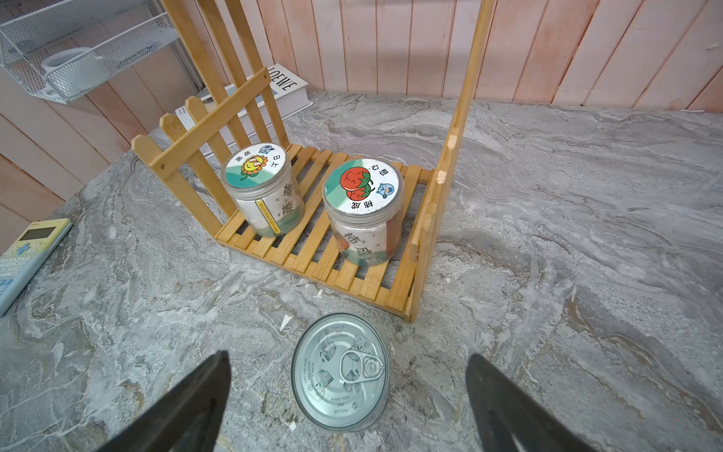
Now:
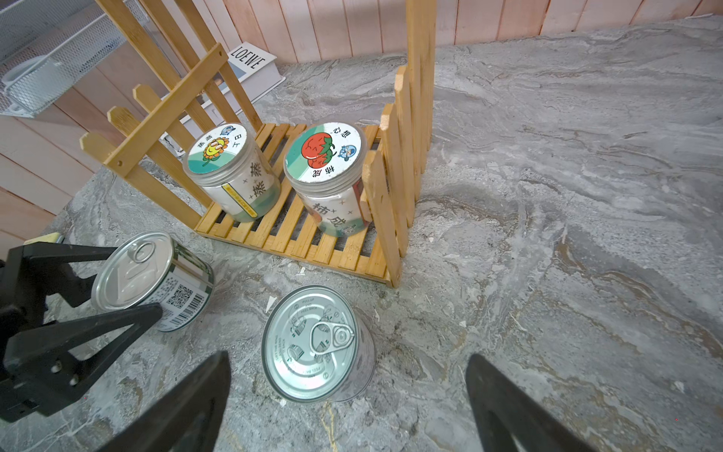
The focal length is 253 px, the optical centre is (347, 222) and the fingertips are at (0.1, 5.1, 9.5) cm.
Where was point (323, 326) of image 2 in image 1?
[353, 354]
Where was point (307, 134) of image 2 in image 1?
[346, 166]
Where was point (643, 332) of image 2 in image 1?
[646, 397]
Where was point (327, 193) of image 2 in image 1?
[363, 225]
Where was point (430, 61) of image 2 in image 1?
[466, 119]
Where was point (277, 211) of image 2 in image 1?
[300, 231]
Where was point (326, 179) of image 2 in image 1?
[364, 212]
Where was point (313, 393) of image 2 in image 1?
[341, 421]
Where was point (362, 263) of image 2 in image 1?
[382, 294]
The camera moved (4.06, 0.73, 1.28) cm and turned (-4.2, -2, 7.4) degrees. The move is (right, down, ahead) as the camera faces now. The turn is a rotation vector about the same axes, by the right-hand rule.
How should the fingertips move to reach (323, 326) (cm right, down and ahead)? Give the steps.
In image 1: (353, 354)
Lens distortion: small
With the camera's turn undone = (353, 354) rotated by (4.2, 2, -7.4) degrees = (377, 329)
Disparity in x = 377 - 323 = 54 px
Pixels from centre = 377 - 347 = 30 px
Depth = (focal length * move right - pixels from centre * move ahead) / disparity = (253 * 4.06 - 30 * 1.28) / 54 = (1027.18 - 38.4) / 54 = 988.78 / 54 = 18.3 cm
Right of the camera ≈ -1.7 cm
Down from the camera ≈ 7.0 cm
Offset = (right, down, depth) - fingertips = (-1.7, 7.0, 18.3) - (0.1, 5.1, 9.5) = (-1.8, 1.9, 8.8) cm
If I closed now, would that point be between the fingertips? no
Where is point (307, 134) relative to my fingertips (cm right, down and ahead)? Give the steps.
In image 1: (346, 166)
Lens distortion: small
With the camera's turn undone = (346, 166) rotated by (4.2, 2, -7.4) degrees = (346, 146)
Disparity in x = 346 - 307 = 39 px
Pixels from centre = 346 - 347 = -1 px
Depth = (focal length * move right - pixels from centre * move ahead) / disparity = (253 * 4.06 - (-1) * 1.28) / 39 = (1027.18 - (-1.28)) / 39 = 1028.46 / 39 = 26.4 cm
Right of the camera ≈ -4.1 cm
Down from the camera ≈ -8.6 cm
Offset = (right, down, depth) - fingertips = (-4.1, -8.6, 26.4) - (0.1, 5.1, 9.5) = (-4.2, -13.7, 16.9) cm
If I closed now, would that point be between the fingertips? no
